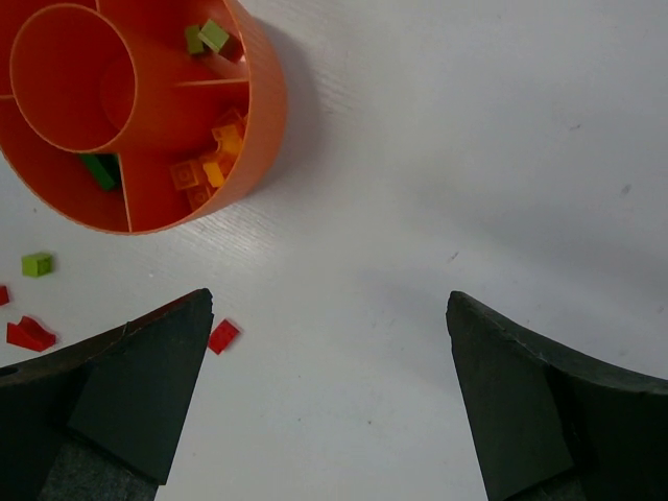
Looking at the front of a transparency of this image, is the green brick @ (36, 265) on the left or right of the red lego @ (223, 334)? left
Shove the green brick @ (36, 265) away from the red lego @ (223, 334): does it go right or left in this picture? left
